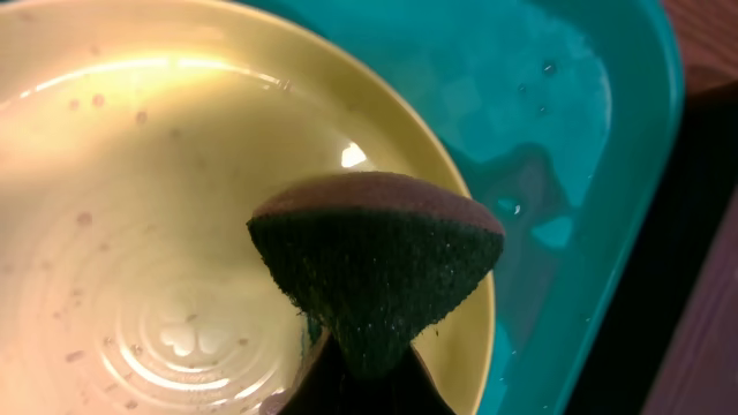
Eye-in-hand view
[request] What's the camera's distance to the sponge seen at (x=375, y=259)? Tell me briefly.
[reply] It's roughly 6.7 cm from the lens.
[request] distance camera pixel (x=140, y=339)
Tell me briefly.
[reply] Close to 11.6 cm.
[request] Distance of pixel (x=130, y=168) from camera < 20 cm?
[reply] Yes
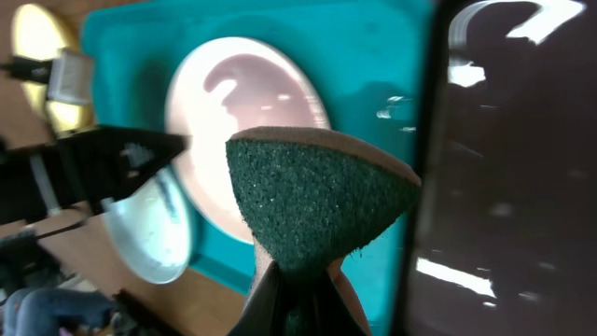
[request] What's the camera's distance to pixel (x=113, y=257)? Tell me briefly.
[reply] It's roughly 53.6 cm from the lens.
[request] distance camera pixel (x=205, y=267)
Tell me briefly.
[reply] Close to 37.9 cm.
[request] Distance of the sponge seen at (x=317, y=195) from camera < 3.2 cm?
[reply] No
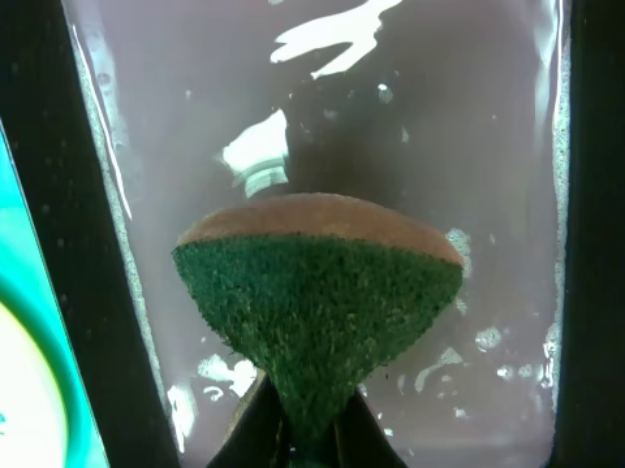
[request] What's the camera's distance to pixel (x=503, y=369)? Tell me briefly.
[reply] It's roughly 17.9 cm from the lens.
[request] distance camera the green sponge seen at (x=317, y=299)
Tell me briefly.
[reply] Close to 7.0 cm.
[request] Distance of the black tray seen at (x=623, y=195) from camera < 5.3 cm?
[reply] No
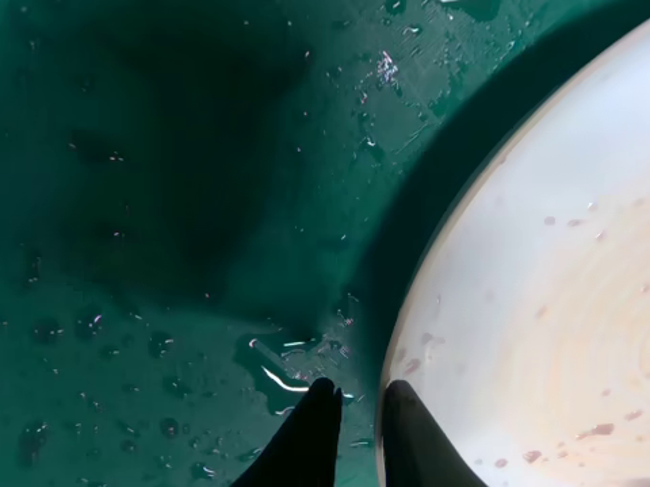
[request] What's the camera's distance to the plate seen at (x=603, y=271)? Tell me briefly.
[reply] It's roughly 10.5 cm from the lens.
[request] distance camera pixel (x=152, y=292)
Tell me briefly.
[reply] Close to 10.0 cm.
[request] Distance of pixel (x=444, y=118) from camera < 4 cm?
[reply] No
